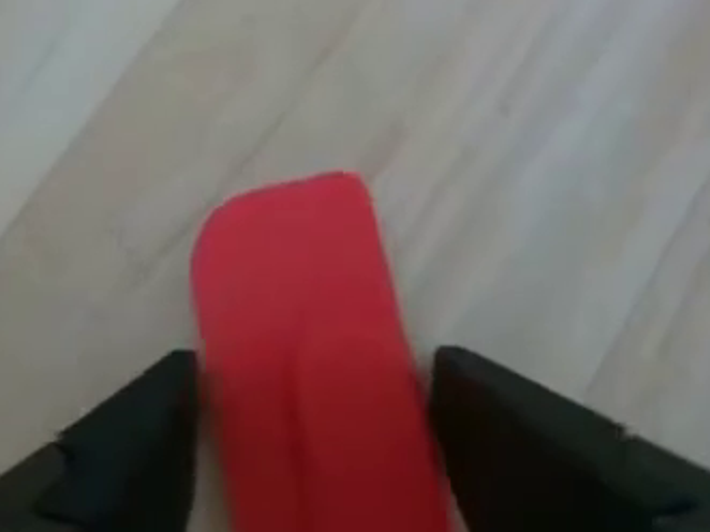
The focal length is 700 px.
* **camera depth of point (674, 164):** 11 cm
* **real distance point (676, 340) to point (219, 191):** 7 cm
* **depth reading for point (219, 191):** 10 cm
